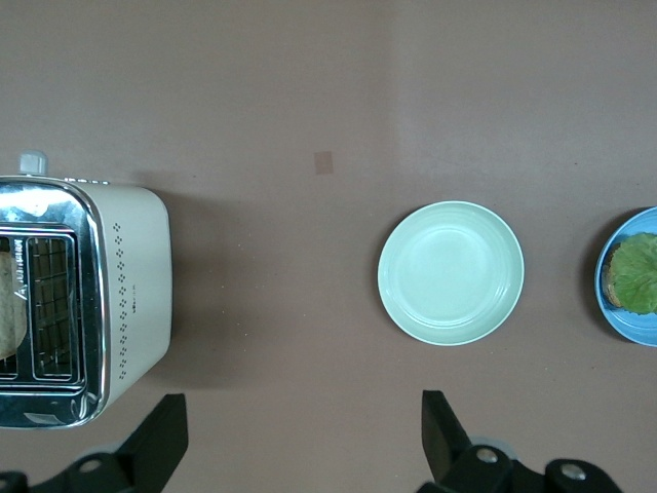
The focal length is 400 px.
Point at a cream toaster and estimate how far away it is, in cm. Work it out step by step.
Pixel: (83, 303)
Endpoints: (86, 181), (86, 423)
Apparent size = 423 - 181 = 242 px
Physical size ≈ 24.2 cm
Depth = focal length · physical size / apparent size = 400 · 24.2 / 242 = 40.0 cm
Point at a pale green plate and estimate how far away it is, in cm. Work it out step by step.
Pixel: (451, 271)
Endpoints: (377, 273), (524, 273)
Apparent size = 524 - 377 = 147 px
Physical size ≈ 20.1 cm
Depth = focal length · physical size / apparent size = 400 · 20.1 / 147 = 54.7 cm
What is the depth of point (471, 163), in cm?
54.3
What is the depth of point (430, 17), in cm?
52.2
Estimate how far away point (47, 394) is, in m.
0.385
